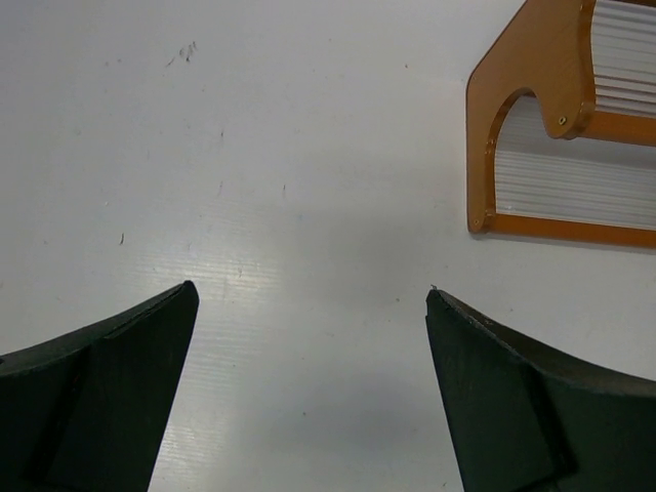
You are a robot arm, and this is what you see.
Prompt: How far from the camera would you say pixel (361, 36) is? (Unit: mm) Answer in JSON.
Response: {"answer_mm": 463}

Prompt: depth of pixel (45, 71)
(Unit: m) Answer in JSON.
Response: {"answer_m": 0.411}

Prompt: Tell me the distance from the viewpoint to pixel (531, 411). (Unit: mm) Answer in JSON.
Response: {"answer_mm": 74}

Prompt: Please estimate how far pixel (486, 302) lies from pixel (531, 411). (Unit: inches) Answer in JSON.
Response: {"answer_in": 14.5}

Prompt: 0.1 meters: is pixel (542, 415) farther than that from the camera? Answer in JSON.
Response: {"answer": false}

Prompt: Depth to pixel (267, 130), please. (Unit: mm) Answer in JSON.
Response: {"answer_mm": 427}

